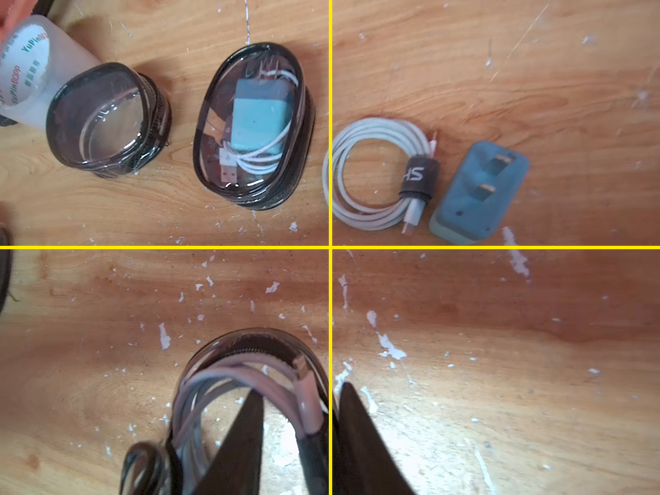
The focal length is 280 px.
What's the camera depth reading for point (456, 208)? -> 14.1 cm from the camera.
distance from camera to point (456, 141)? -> The depth is 19.0 cm.
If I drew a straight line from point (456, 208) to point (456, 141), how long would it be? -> I'd say 7.1 cm.
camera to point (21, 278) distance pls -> It's 25.8 cm away.
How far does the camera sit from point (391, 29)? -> Close to 20.7 cm.
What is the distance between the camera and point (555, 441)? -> Somewhere near 16.2 cm.
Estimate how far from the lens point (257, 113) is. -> Looks like 18.8 cm.
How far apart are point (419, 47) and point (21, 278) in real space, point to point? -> Somewhere around 42.2 cm.
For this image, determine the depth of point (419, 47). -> Approximately 20.1 cm.
